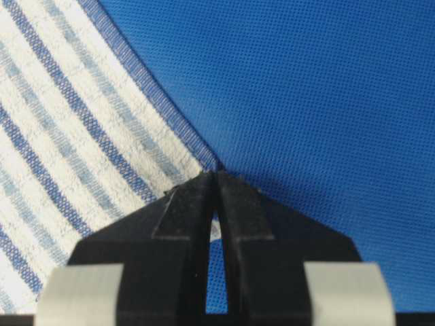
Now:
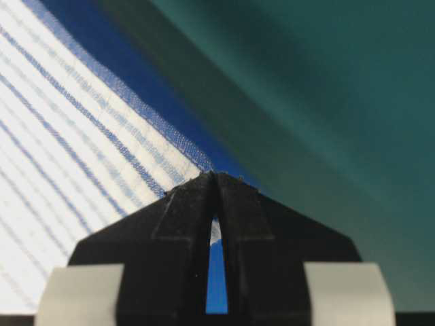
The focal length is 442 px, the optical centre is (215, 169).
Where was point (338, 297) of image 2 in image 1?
on the gripper
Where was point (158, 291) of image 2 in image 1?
on the gripper
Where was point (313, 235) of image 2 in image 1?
on the gripper
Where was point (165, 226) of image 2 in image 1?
on the gripper
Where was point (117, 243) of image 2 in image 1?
on the gripper
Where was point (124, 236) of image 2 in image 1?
on the gripper
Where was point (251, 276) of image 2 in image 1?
on the gripper
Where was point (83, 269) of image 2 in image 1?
on the gripper
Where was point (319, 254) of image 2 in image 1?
on the gripper
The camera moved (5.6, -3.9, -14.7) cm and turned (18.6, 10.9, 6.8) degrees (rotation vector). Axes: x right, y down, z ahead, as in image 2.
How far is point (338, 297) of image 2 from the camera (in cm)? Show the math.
In image 1: it moves with the camera, so can't triangulate
Estimated depth ~ 7.8 cm
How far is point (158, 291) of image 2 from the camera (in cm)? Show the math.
In image 1: it moves with the camera, so can't triangulate
Estimated depth ~ 7.7 cm
